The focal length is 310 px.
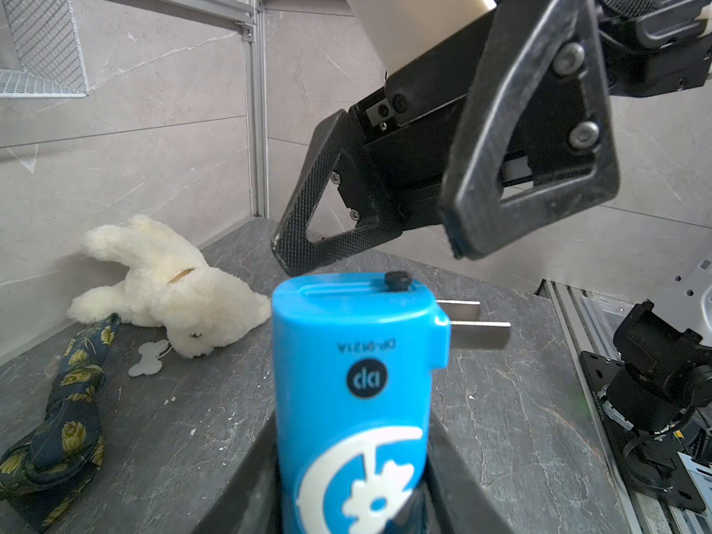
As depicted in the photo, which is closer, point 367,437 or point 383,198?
point 367,437

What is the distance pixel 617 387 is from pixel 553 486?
0.526ft

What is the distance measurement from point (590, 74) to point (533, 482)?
15.73 inches

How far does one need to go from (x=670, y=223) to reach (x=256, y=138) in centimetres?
91.8

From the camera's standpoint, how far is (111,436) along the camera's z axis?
331 mm

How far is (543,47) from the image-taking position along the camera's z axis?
73 millimetres

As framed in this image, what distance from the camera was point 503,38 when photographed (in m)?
0.075

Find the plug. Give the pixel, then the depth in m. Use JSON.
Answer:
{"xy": [475, 323], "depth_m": 0.092}

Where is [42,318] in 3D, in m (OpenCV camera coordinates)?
(-0.444, 0.068, 0.434)

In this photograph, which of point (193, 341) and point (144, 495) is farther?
point (193, 341)

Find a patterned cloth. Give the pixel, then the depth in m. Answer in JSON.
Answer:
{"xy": [61, 417], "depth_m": 0.299}

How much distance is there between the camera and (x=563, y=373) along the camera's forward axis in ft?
1.598

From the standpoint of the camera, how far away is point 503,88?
69 mm

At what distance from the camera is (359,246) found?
155 millimetres

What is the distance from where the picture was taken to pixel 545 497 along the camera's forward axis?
1.111 feet

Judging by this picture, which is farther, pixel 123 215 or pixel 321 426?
pixel 123 215

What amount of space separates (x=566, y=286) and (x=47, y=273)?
957 millimetres

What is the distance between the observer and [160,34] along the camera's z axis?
0.499 m

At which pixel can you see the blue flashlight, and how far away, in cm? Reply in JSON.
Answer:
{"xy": [351, 380], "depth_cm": 6.1}

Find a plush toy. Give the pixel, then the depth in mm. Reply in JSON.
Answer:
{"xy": [160, 284], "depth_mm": 399}

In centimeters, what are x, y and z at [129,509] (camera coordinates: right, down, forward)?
(-20.3, 20.3, 28.4)
